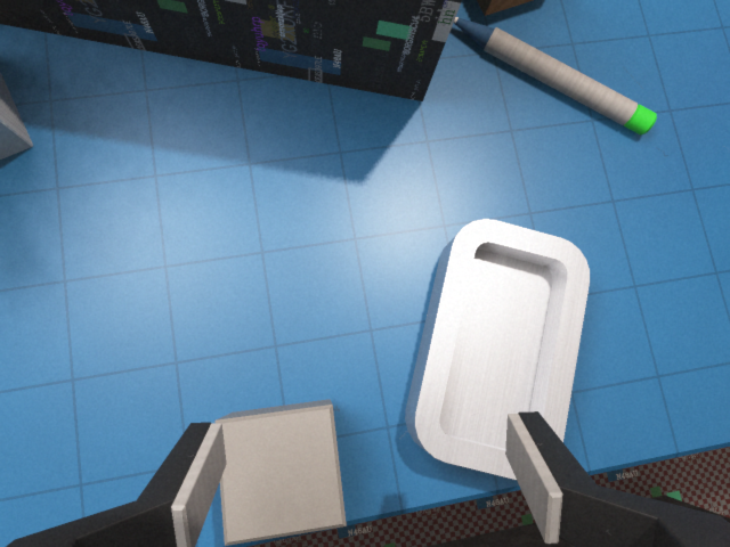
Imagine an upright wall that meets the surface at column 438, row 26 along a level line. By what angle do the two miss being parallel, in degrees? 0
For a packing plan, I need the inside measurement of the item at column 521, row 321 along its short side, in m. 0.032
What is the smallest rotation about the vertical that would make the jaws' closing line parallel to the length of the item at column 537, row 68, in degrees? 30
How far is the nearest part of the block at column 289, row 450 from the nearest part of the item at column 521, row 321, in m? 0.025
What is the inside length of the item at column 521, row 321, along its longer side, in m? 0.065
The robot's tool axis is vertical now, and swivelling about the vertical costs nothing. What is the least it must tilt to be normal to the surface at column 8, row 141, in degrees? 90
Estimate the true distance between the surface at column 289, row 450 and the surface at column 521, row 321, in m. 0.091
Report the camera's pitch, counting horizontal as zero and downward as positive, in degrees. 78
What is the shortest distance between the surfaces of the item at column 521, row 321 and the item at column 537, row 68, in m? 0.061
